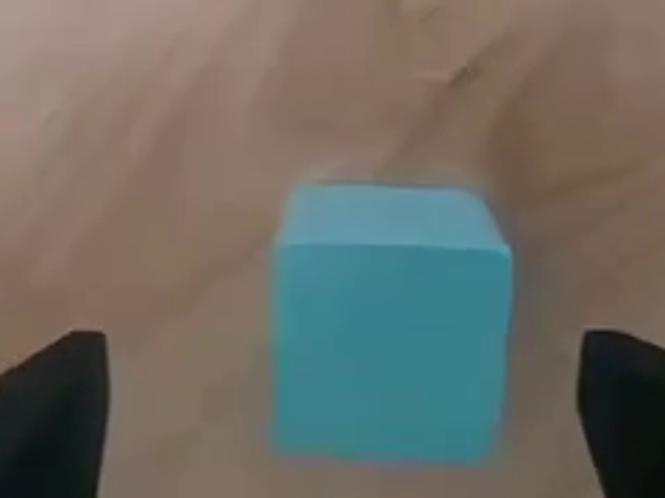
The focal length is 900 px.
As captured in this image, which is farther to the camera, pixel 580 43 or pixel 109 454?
pixel 109 454

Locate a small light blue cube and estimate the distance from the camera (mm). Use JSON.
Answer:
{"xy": [390, 321], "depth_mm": 115}

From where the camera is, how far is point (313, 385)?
11.7cm

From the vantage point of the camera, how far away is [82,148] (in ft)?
0.460

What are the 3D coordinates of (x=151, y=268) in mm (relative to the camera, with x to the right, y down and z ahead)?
(-30, 3, 146)

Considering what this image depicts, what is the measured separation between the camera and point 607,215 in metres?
0.143

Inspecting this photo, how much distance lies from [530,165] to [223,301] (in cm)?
5.3

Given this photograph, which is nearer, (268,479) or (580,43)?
(580,43)

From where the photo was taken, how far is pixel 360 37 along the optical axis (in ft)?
0.444

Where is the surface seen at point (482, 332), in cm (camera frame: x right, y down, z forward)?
(1.8, 1.0, 11.4)

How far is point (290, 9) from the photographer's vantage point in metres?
0.134

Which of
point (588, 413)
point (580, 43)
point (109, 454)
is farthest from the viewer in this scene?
point (109, 454)

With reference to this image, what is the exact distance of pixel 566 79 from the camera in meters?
0.137

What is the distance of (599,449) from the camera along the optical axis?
0.101 m

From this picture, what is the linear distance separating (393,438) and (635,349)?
3.4 centimetres

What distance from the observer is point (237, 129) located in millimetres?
139

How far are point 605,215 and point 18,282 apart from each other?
0.095 metres

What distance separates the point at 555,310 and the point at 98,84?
81mm
